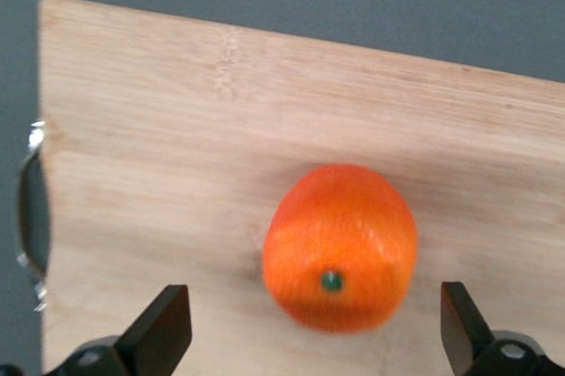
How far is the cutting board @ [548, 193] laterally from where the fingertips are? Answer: The left/right displacement of the cutting board @ [548, 193] relative to the tool tip is 11.1 cm to the right.
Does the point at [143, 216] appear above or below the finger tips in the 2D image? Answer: In the 2D image, the point at [143, 216] is above the finger tips.
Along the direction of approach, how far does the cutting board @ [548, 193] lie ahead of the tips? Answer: For the fingertips to be even with the cutting board @ [548, 193], the arm must advance 5.0 cm.
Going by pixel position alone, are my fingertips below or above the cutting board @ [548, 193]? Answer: In the camera image, the fingertips are below the cutting board @ [548, 193].
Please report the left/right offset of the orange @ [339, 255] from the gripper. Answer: The TCP must translate sideways to align with the orange @ [339, 255], by 0.8 cm to the right.
